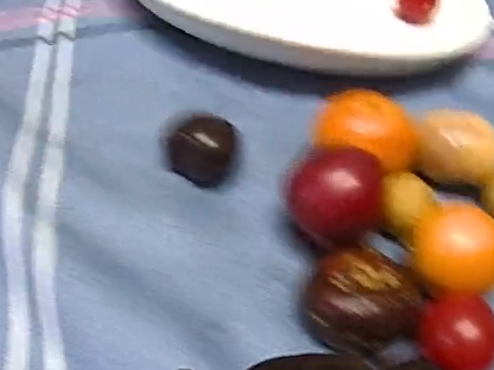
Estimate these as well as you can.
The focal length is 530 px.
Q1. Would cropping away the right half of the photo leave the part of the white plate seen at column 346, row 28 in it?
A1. no

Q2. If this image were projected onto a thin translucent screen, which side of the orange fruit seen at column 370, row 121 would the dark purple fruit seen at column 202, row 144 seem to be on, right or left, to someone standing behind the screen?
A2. right

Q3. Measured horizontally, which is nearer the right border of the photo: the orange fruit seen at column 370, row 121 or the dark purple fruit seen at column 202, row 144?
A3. the orange fruit

